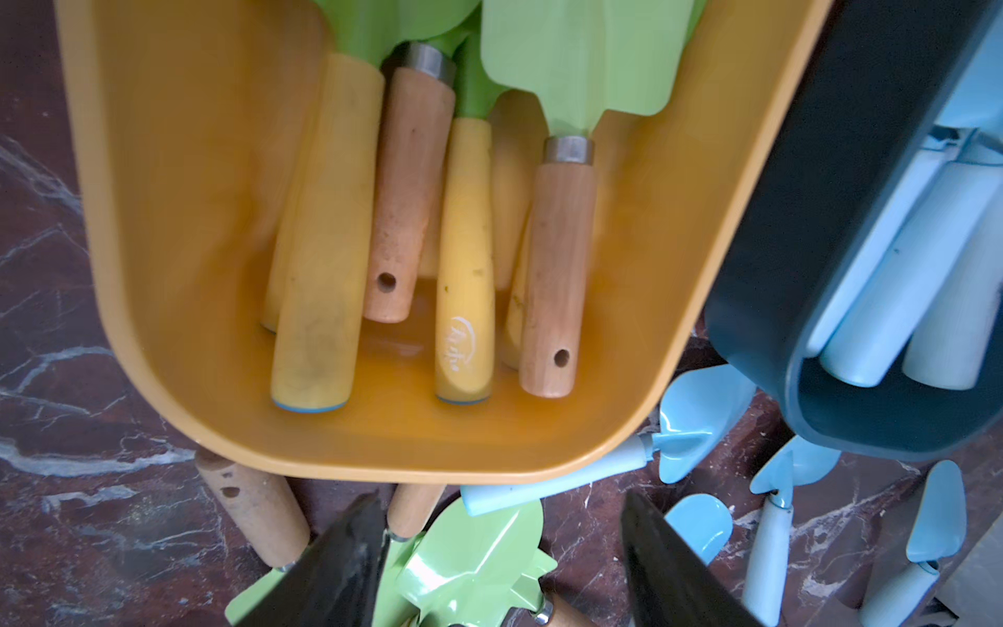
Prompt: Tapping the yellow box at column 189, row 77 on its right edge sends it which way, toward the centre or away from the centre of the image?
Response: Away from the centre

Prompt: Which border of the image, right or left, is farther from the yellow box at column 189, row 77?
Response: Right

